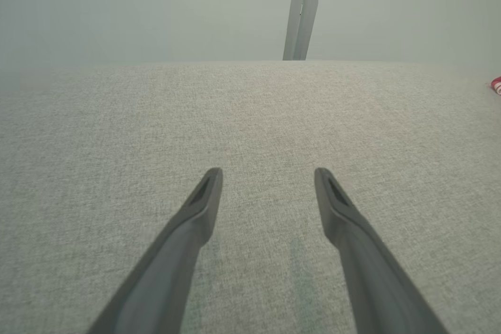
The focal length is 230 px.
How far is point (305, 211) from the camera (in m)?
0.144
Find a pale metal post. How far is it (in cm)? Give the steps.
Location: (300, 29)
Edges: (286, 28), (312, 31)
Apparent size = sqrt((312 - 286)^2 + (31 - 28)^2) = 26 px
Real size: about 7.2 cm
Depth = focal length * real size / apparent size = 230 * 7.2 / 26 = 63.7 cm
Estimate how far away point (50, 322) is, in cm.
9.4
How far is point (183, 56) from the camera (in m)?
0.577
